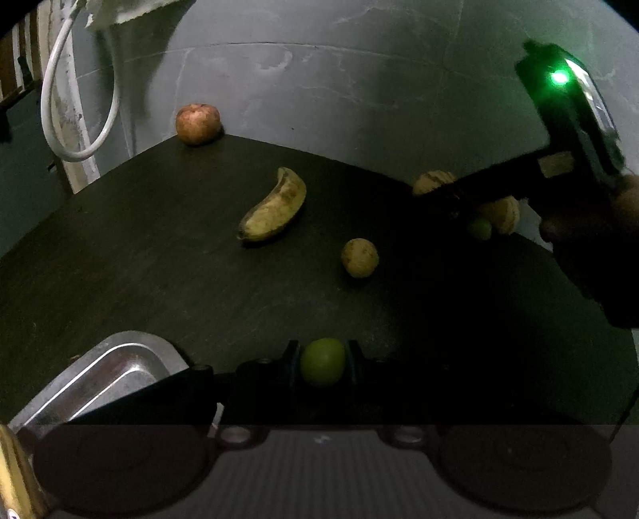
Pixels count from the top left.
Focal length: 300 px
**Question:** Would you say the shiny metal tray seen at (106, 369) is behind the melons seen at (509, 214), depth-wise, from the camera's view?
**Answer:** Nope

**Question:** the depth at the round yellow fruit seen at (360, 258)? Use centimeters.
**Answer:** 20.3cm

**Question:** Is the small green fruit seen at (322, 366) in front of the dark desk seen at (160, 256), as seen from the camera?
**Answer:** Yep

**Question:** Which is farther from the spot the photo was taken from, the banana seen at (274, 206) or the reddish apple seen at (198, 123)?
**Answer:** The reddish apple

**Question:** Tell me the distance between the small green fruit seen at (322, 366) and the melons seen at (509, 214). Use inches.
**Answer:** 9.4in

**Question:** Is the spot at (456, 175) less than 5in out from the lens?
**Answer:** Nope

